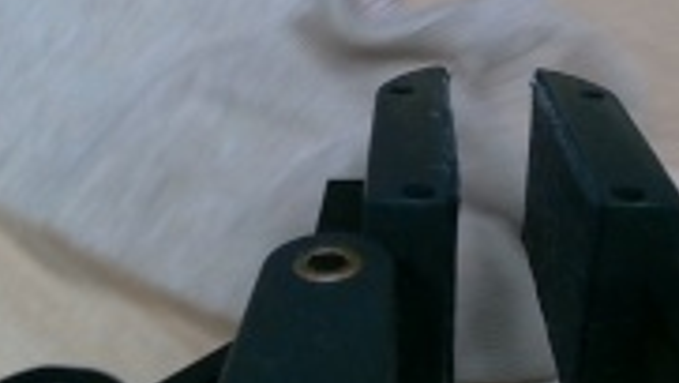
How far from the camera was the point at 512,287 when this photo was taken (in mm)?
115

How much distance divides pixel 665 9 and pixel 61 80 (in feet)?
0.38

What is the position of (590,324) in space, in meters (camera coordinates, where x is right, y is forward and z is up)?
(0.023, 0.073, -0.012)

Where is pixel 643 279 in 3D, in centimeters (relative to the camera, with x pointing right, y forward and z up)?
(2.7, 7.0, -0.8)

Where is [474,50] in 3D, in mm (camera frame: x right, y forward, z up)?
(25, 144, 25)

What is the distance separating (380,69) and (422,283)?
7.8cm

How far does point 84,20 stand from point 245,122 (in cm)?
4.1

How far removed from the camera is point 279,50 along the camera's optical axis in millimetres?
153

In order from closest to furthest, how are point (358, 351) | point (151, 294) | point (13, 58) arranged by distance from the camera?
point (358, 351)
point (151, 294)
point (13, 58)

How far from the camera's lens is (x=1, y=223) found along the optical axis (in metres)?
0.14

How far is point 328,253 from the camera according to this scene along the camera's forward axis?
7.2cm

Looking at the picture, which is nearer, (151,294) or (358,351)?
(358,351)

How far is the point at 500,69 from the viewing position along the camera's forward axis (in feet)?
0.47

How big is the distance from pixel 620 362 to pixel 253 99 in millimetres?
91

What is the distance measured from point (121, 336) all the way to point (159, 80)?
4.7 centimetres

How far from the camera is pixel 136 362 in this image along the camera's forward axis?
12.9cm

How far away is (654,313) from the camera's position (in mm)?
70

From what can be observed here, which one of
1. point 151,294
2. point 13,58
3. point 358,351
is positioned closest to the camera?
point 358,351

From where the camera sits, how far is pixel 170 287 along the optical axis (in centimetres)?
13.4

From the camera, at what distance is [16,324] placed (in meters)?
0.13

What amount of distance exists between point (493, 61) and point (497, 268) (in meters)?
0.04
